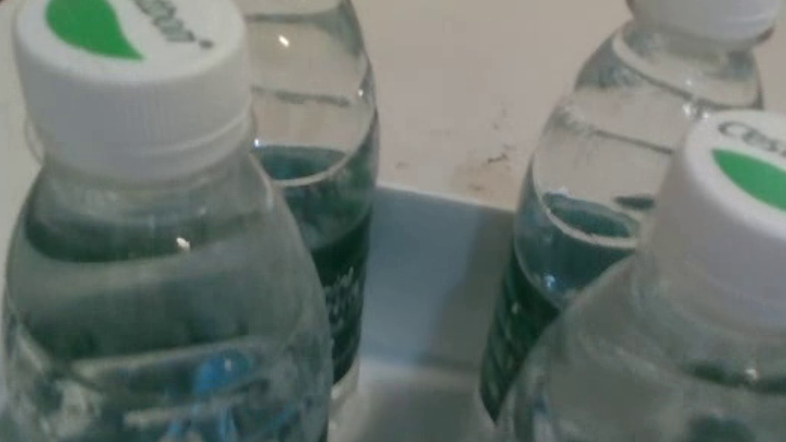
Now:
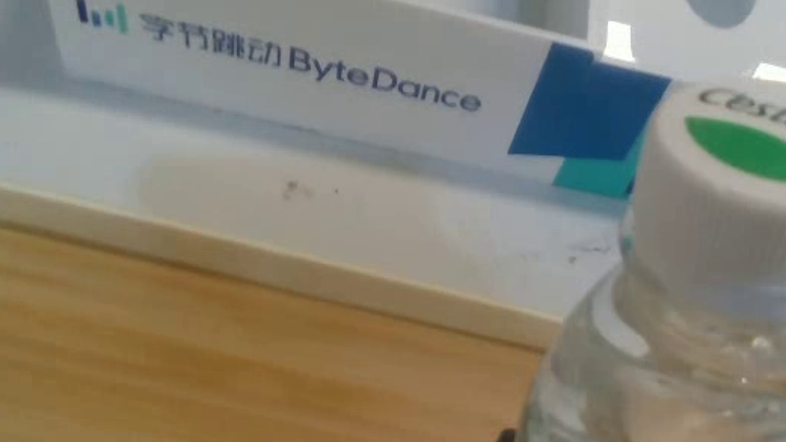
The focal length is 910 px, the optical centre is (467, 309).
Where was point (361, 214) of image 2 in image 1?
out of view
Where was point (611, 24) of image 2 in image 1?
out of view
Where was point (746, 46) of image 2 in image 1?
out of view
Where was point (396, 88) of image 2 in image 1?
out of view
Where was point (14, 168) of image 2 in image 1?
out of view
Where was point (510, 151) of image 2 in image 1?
out of view
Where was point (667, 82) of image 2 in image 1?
out of view
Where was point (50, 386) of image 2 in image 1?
out of view
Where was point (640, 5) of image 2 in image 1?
out of view
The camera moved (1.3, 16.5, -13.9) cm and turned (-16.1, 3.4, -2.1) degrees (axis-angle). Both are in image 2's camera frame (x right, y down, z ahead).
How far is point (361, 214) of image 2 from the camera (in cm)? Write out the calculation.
In image 1: out of view, so can't triangulate
Estimated depth ≈ 36.6 cm
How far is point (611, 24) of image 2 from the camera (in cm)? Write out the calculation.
In image 1: out of view, so can't triangulate
Estimated depth ≈ 34.3 cm
